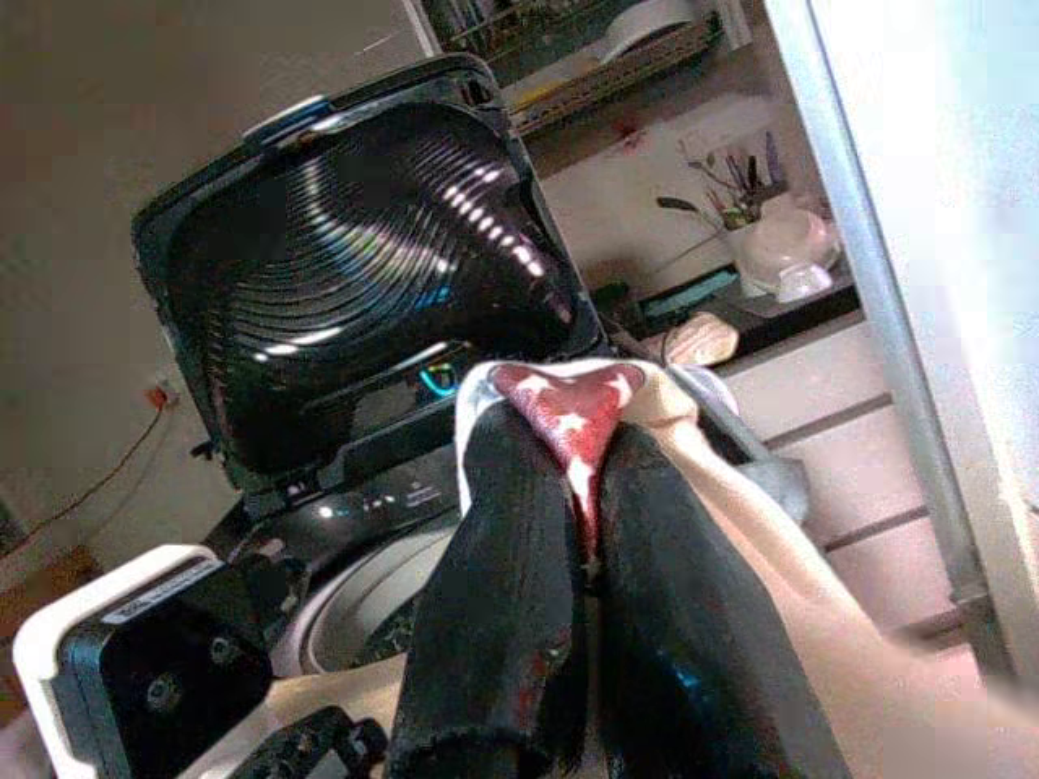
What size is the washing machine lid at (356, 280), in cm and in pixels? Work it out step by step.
Real size ~ 45.9 cm
Endpoints: (178, 357), (542, 201)
Size in pixels = sqrt((542 - 178)**2 + (357 - 201)**2) = 396 px
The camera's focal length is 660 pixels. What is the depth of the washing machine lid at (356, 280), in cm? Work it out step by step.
Distance = focal length * real size / size in pixels = 660 * 45.9 / 396 = 76.5 cm
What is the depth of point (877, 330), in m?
0.30
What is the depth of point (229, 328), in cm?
74.4
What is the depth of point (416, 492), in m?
0.76
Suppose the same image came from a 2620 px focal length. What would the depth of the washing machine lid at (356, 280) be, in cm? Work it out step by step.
Distance = focal length * real size / size in pixels = 2620 * 45.9 / 396 = 303.7 cm
